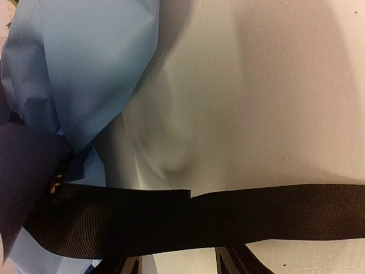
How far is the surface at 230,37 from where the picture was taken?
Around 81mm.
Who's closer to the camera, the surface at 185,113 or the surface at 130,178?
The surface at 185,113.
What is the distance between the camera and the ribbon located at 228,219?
Around 82mm.
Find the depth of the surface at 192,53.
Around 93mm.
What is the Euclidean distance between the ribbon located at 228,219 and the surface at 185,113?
Around 56mm.
